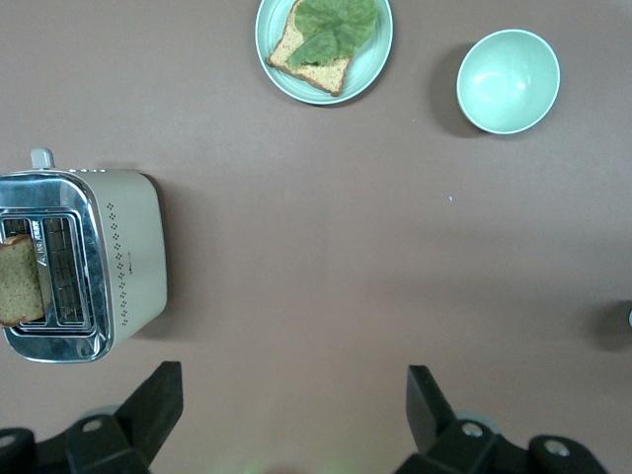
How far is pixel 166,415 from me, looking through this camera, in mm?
135 mm

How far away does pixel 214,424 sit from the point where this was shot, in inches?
27.5 in

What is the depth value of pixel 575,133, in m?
0.565 m

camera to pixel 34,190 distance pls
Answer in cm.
45.7 cm

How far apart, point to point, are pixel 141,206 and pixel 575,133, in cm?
65.3 cm

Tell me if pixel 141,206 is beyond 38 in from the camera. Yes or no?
no

